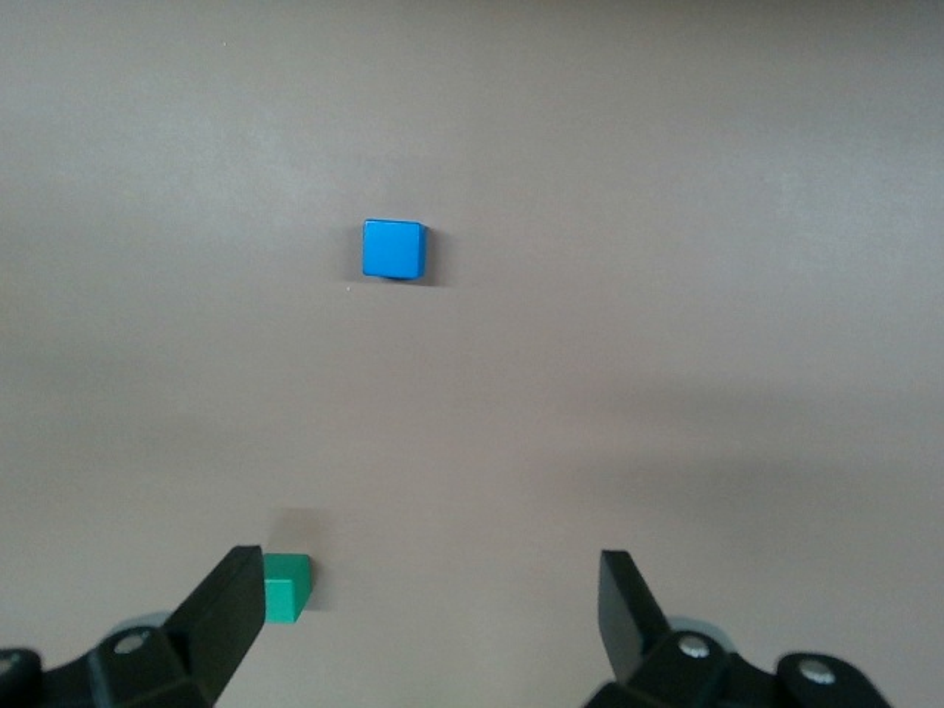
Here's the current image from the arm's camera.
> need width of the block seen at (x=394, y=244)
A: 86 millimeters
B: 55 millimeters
B
